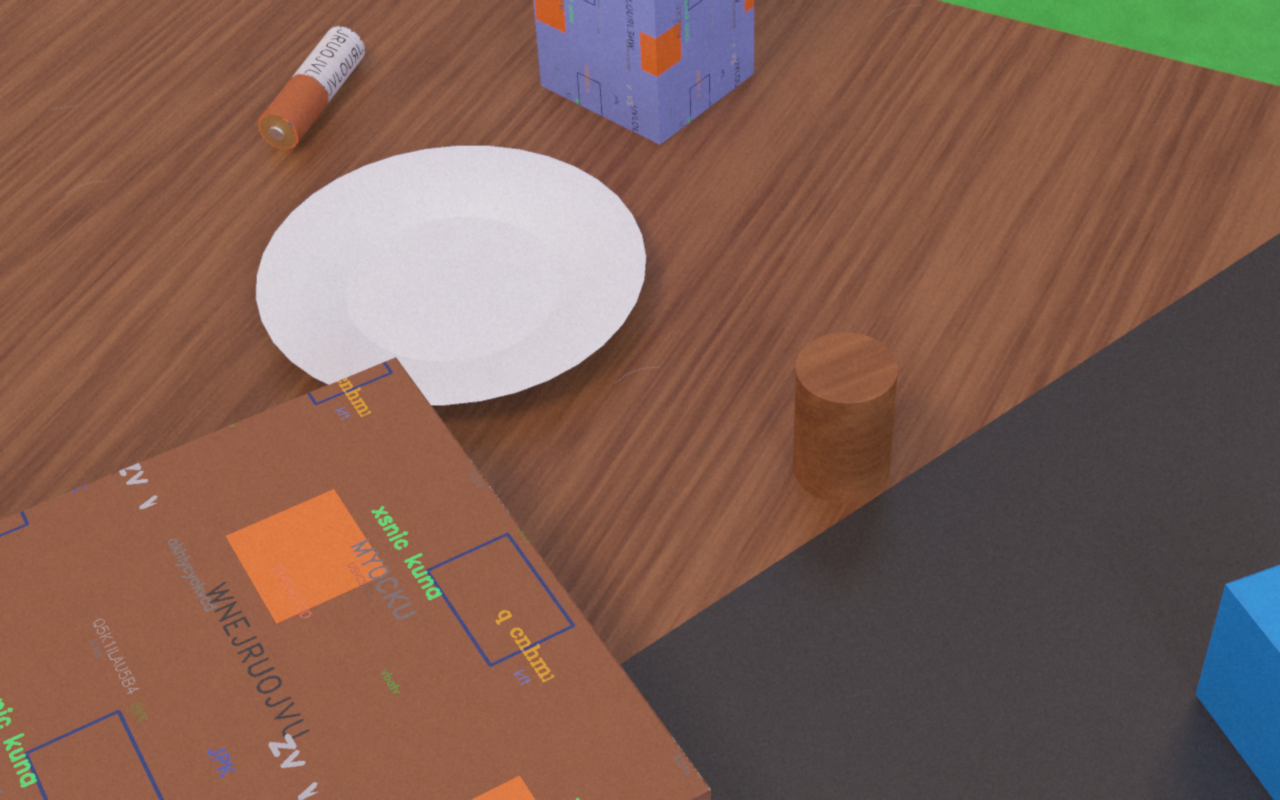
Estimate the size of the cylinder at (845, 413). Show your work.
Actual size ≈ 5.8 cm
Opposite edges: (843, 502), (847, 332)
Size in the image = sqrt((847 - 843)^2 + (502 - 332)^2) = 170 px
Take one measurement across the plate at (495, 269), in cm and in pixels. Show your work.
Actual size ≈ 14.6 cm
Opposite edges: (256, 297), (644, 253)
Size in the image = sqrt((644 - 256)^2 + (297 - 253)^2) = 390 px
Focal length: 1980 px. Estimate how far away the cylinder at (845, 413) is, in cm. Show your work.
Distance = focal length * actual size / size in the image = 1980 * 5.8 / 170 = 67.6 cm
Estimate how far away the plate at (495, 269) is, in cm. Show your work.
Distance = focal length * actual size / size in the image = 1980 * 14.6 / 390 = 74.1 cm
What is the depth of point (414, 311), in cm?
74.3
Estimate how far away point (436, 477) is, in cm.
61.5
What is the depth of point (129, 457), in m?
0.70
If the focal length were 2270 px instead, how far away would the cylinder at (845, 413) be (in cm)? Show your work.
Distance = focal length * actual size / size in the image = 2270 * 5.8 / 170 = 77.4 cm
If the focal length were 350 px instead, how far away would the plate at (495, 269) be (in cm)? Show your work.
Distance = focal length * actual size / size in the image = 350 * 14.6 / 390 = 13.1 cm
